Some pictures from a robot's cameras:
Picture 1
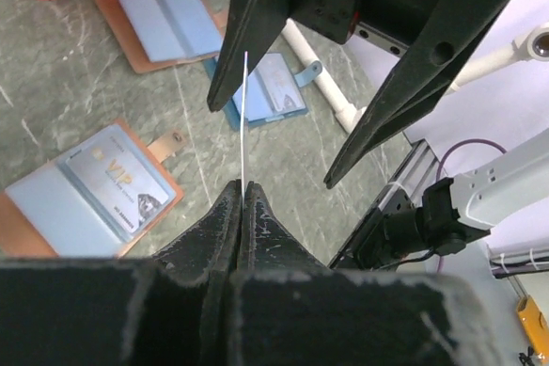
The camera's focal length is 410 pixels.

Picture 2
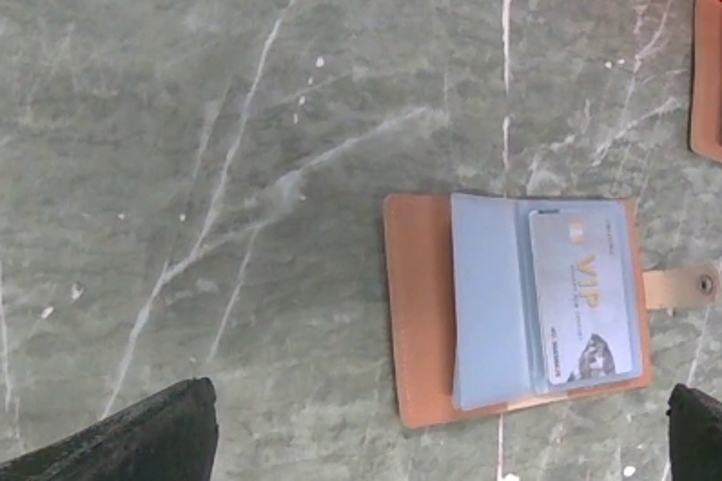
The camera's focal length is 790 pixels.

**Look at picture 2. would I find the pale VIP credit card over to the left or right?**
Right

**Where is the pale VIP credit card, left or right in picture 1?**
Left

